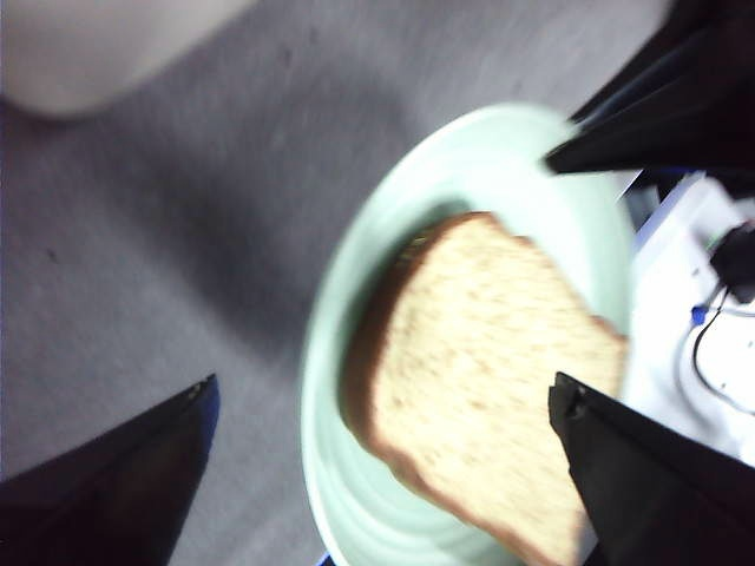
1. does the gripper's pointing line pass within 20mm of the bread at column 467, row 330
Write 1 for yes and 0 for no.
0
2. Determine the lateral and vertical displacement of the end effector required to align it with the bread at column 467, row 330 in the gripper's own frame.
right by 34mm; down by 23mm
